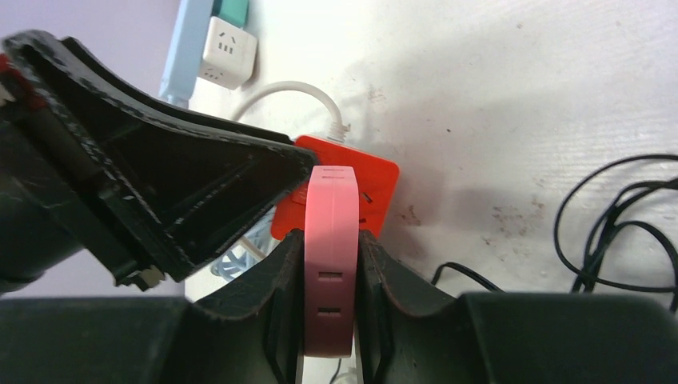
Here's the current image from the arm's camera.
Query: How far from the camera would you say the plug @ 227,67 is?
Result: 15.8in
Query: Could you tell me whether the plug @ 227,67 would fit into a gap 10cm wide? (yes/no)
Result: Yes
